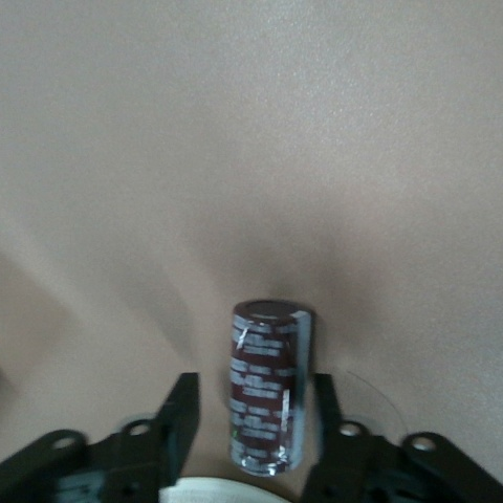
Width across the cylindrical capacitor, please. 0.028 metres.
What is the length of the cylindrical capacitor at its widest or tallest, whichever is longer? 0.066 metres.
